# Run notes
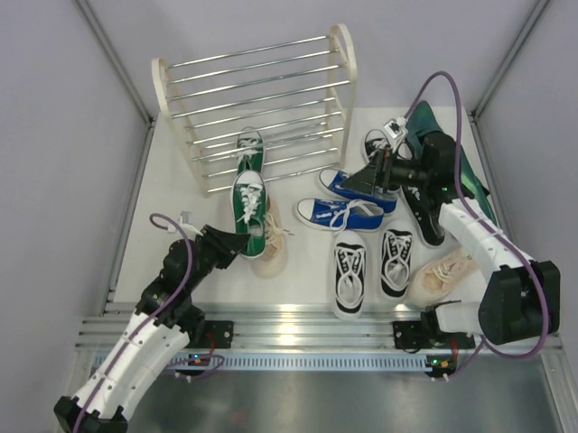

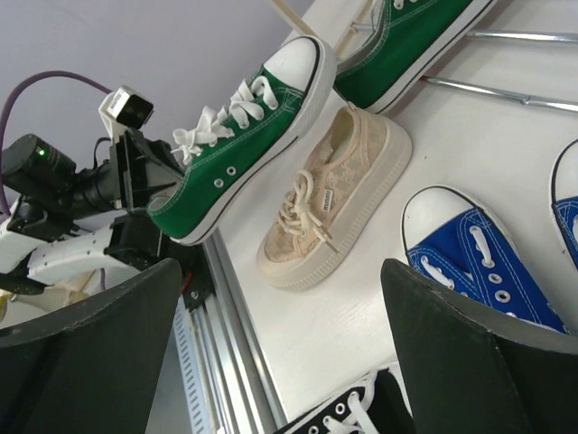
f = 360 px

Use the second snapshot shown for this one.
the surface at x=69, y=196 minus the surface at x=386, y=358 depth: 7.9 cm
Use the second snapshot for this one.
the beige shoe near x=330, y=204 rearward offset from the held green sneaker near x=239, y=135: 6.0 cm
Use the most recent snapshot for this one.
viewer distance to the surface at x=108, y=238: 54.4 cm
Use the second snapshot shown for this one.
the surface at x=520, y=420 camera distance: 6.6 cm
